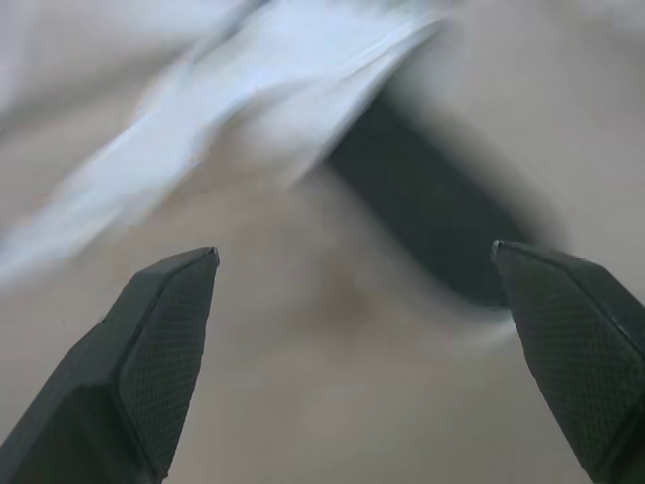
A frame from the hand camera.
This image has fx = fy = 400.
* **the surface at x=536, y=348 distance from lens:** 3.3 in
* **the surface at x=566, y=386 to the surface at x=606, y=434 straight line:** 0.4 in
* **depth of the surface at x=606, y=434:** 2.4 in
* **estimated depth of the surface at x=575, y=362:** 2.8 in
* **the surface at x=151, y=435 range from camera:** 2.5 in
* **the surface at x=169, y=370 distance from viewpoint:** 2.8 in
